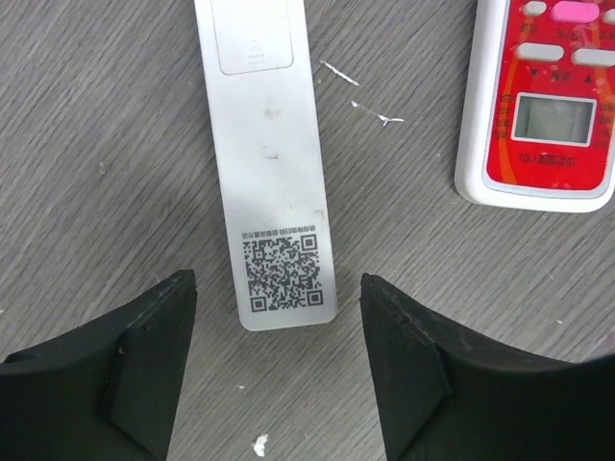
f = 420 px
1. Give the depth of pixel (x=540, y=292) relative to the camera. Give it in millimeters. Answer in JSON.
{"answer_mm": 171}
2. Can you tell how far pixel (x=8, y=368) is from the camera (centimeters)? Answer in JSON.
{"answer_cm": 5.9}
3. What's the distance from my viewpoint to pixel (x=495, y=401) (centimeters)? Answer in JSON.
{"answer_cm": 5.8}
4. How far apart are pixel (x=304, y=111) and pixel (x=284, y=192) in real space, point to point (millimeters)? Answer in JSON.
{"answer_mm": 27}
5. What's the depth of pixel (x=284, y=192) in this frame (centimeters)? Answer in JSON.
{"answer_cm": 14.0}
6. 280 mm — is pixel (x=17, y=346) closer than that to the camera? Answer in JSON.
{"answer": true}
